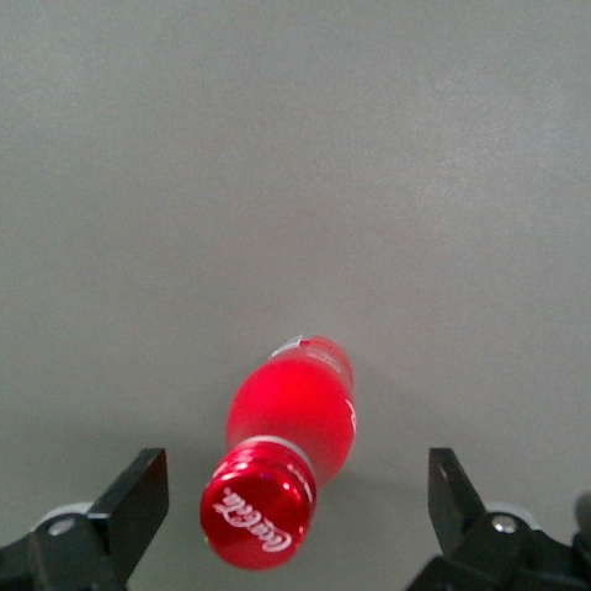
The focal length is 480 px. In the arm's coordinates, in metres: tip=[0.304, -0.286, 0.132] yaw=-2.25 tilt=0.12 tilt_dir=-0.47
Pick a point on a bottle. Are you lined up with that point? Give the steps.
Bottle: pixel (249, 486)
Going straight down, the gripper lands at: (292, 459)
Error right in the image ≈ -0.004 m
Error up in the image ≈ 0.012 m, ignoring height (the point only appears below the landing spot because of the viewpoint)
Image right, in the arm's axes = (cos(yaw), sin(yaw)) = (cos(-2.25), sin(-2.25)) = (-0.628, -0.778)
Image up, in the arm's axes = (-sin(yaw), cos(yaw)) = (0.778, -0.628)
Move = error right · image right + error up · image up = -0.004 · (-0.628, -0.778) + 0.012 · (0.778, -0.628) = (0.012, -0.004) m
New position = tip + move = (0.304, -0.286) + (0.012, -0.004) = (0.316, -0.290) m
Distance to move = √(0.012² + (-0.004)²) = 0.013 m
Lined up (within 0.02 m)? 0.013 < 0.02, so yes
